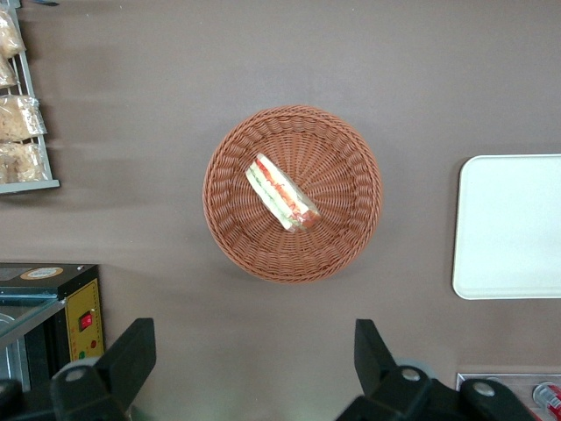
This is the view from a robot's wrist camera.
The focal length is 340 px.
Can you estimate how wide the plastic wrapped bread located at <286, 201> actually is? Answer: Approx. 5.7 centimetres.
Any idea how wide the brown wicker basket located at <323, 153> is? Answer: Approx. 29.3 centimetres.
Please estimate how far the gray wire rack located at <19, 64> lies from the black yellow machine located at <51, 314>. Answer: Approx. 42.0 centimetres.
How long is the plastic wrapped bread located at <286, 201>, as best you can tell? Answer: Approx. 14.6 centimetres.
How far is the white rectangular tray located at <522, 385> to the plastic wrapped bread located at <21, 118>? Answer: Approx. 104.1 centimetres.
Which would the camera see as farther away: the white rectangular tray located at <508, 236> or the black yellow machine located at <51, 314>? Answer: The white rectangular tray.
